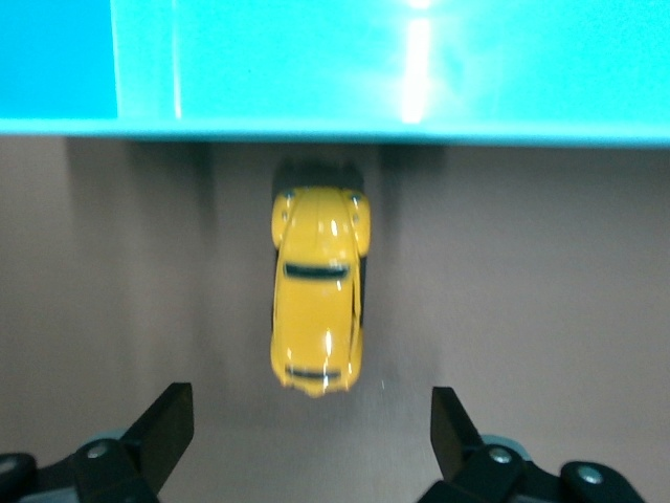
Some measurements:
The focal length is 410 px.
the car at (317, 288) / the surface at (0, 148) distance - 19 cm.
the bin wall at (335, 63) distance from the surface at (174, 190) - 11 cm.
the surface at (206, 337) vs the car at (317, 288) nearer camera - The car at (317, 288).
d(the surface at (349, 90), the surface at (419, 57)) - 4 cm.
the surface at (419, 57) camera range - 20 cm.
the bin wall at (335, 63) z-depth - 20 cm.
the surface at (523, 272) ↔ the surface at (237, 48) distance - 19 cm.
